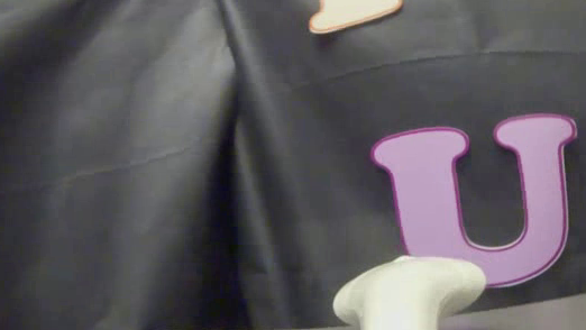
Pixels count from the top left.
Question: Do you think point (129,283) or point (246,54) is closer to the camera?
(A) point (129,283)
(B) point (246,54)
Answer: A

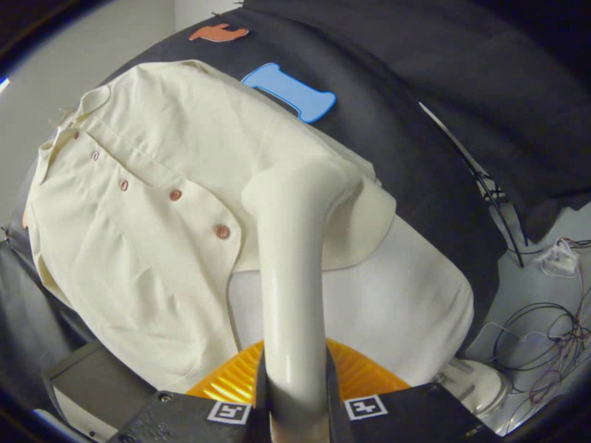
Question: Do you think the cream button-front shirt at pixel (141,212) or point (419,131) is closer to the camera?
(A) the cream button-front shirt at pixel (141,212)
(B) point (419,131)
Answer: A

